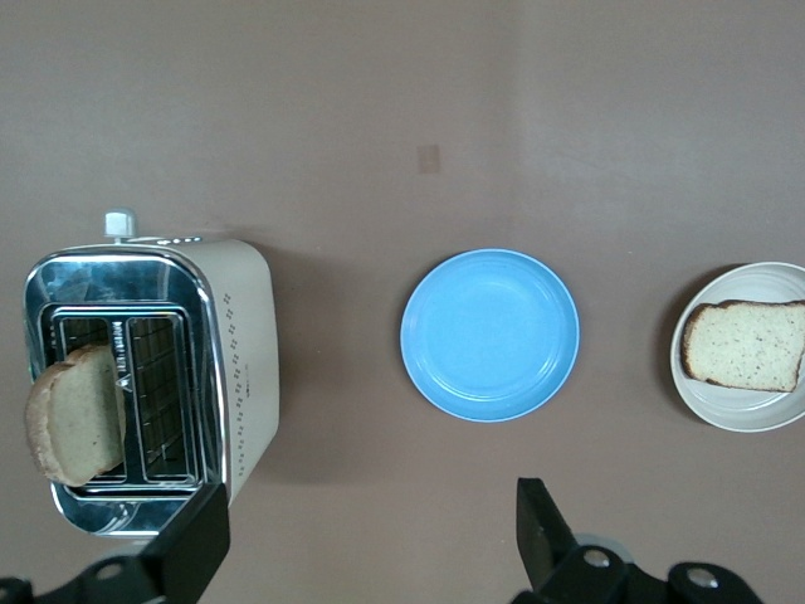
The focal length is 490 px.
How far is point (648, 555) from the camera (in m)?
0.615
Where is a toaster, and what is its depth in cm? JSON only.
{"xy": [239, 352], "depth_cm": 42.9}
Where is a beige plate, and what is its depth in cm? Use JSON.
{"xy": [756, 415], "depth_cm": 56.3}
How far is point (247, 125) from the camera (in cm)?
52.3
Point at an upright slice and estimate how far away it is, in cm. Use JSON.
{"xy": [77, 420], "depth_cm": 37.3}
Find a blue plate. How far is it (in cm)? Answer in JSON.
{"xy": [488, 335], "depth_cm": 55.8}
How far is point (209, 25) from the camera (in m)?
0.505
